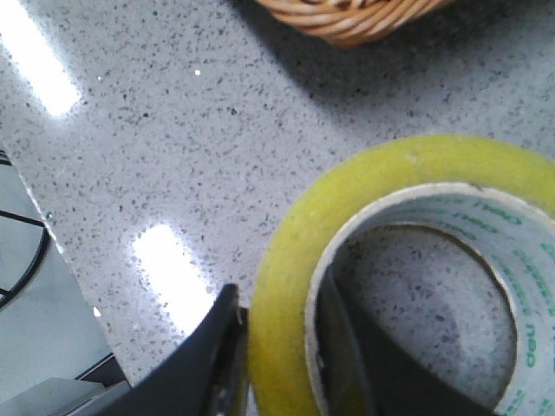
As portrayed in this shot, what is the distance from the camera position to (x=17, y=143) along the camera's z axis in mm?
202

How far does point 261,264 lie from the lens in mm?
115

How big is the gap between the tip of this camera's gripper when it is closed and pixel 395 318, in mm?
70

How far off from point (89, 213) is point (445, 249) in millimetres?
152

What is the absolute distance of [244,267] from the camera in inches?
6.97

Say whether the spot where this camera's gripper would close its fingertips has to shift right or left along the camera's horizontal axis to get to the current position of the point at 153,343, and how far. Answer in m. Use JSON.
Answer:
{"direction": "left", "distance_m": 0.051}

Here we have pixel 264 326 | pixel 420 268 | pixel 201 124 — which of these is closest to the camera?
pixel 264 326

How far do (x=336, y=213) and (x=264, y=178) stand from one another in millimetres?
80

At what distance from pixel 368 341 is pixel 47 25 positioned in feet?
0.746

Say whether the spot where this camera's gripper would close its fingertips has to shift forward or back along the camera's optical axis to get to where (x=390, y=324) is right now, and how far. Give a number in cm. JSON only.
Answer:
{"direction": "forward", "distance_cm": 5.1}

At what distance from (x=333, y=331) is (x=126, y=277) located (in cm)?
11.2

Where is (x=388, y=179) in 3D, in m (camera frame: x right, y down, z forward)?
(0.031, -0.005, 0.115)

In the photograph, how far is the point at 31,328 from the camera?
1052mm

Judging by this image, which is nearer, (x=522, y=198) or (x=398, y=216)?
(x=522, y=198)

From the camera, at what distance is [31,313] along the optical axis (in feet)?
3.485

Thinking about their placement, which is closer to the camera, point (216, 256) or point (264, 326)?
point (264, 326)

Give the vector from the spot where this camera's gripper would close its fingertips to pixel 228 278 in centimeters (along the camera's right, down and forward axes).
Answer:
(-2.2, 0.1, 6.0)

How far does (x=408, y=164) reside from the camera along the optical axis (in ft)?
0.381

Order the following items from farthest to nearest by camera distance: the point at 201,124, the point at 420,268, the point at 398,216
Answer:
the point at 201,124 > the point at 420,268 > the point at 398,216

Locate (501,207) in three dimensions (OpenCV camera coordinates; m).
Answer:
(0.063, 0.003, 0.119)

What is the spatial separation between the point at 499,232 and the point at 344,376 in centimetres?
8.2

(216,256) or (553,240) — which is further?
(216,256)

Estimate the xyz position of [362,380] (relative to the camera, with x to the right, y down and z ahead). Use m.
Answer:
(0.014, 0.030, 0.070)

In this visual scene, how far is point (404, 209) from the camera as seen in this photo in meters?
0.131

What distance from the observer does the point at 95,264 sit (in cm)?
18.1

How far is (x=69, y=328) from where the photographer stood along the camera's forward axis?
1044mm

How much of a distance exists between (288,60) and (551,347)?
15.8cm
